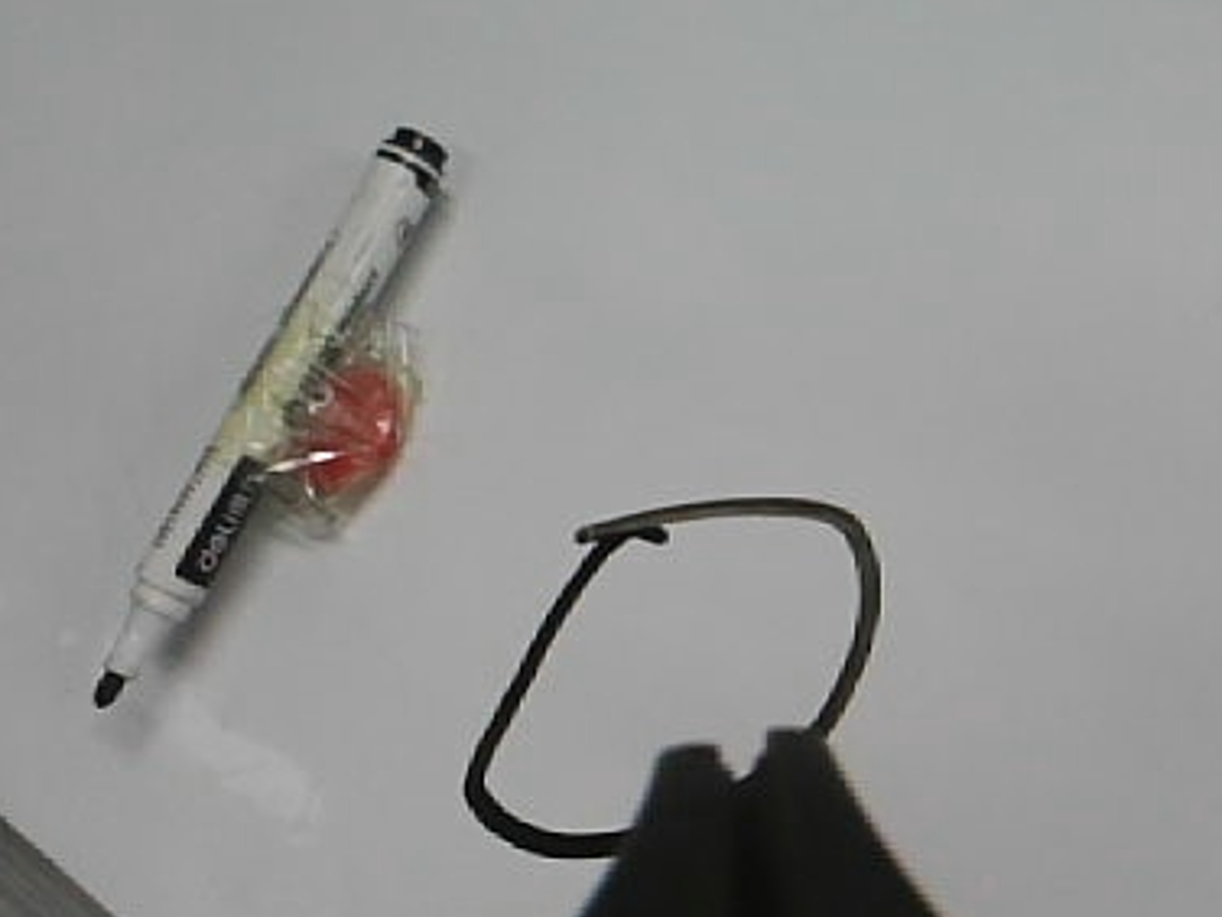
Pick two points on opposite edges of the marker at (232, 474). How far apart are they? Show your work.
Real size ≈ 14.1 cm
Edge pixels: (98, 706), (428, 138)
Size in the image = √((428 − 98)² + (706 − 138)²) = 657 px
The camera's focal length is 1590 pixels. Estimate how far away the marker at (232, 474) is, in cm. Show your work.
Depth = focal length × real size ÷ size in the image = 1590 × 14.1 ÷ 657 = 34.1 cm
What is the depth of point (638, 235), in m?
0.37
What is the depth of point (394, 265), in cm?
36.0
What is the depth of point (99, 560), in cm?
36.6
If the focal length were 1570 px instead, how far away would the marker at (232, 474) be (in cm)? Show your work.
Depth = focal length × real size ÷ size in the image = 1570 × 14.1 ÷ 657 = 33.7 cm
